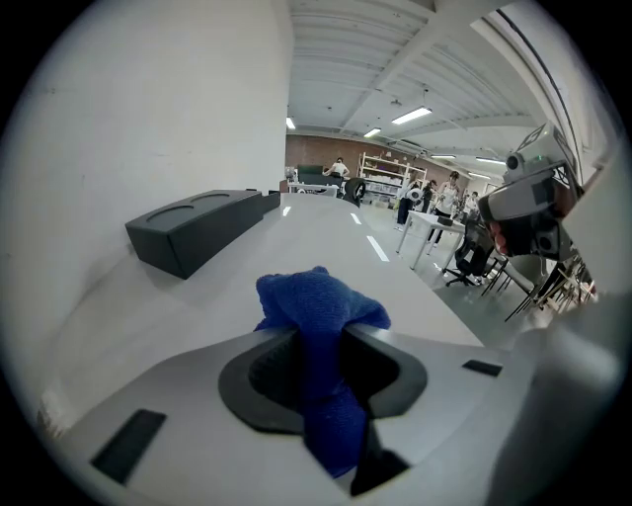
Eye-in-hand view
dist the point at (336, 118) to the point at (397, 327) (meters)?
~4.98m
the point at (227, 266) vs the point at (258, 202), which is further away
The point at (258, 202).
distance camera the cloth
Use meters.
It's 0.09m away.
